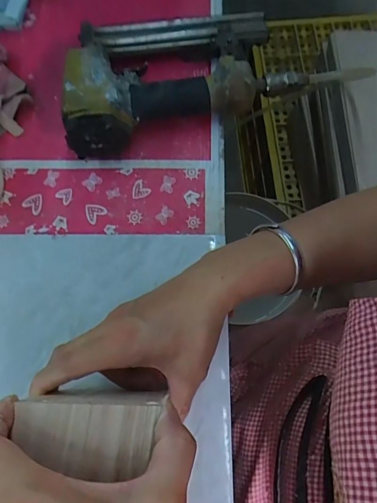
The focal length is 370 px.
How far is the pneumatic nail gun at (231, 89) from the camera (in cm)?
39.7
